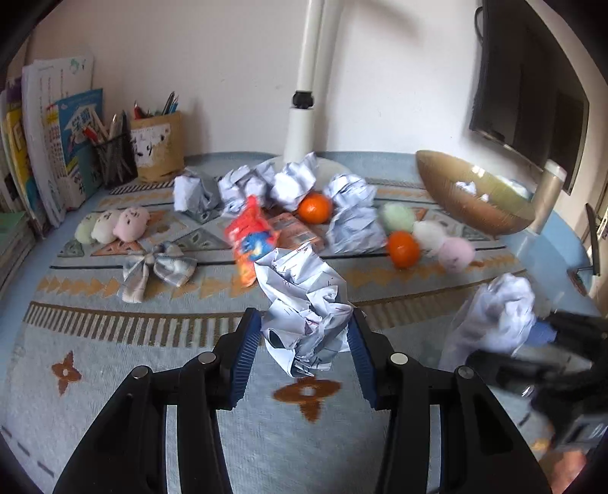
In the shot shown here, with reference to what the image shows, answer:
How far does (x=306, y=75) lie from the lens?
0.956 ft

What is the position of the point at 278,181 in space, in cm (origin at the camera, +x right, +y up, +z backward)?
(-2.5, 7.8, -24.4)

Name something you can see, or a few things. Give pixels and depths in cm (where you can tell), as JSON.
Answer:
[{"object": "patterned tablecloth", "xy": [114, 380]}, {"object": "gold bowl", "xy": [456, 205], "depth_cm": 29.0}, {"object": "snack packet", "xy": [251, 238], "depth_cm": 19.6}]

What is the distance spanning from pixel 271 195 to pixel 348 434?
0.24 meters

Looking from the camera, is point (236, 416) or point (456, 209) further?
point (456, 209)

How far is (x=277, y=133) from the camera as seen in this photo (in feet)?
1.36

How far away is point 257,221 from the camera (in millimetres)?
207

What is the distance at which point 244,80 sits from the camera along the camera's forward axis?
335mm

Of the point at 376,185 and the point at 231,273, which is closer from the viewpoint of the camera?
the point at 231,273

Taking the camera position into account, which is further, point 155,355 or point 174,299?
point 174,299

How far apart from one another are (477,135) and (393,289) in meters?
0.59

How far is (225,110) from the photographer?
366 millimetres

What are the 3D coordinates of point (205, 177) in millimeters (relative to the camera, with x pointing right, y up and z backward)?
(-116, 92, -255)

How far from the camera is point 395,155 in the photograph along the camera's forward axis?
0.47 metres

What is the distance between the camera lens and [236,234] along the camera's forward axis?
0.21 meters

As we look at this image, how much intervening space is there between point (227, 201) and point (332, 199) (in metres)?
0.13

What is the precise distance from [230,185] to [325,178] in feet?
0.54

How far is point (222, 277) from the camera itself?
20.2cm
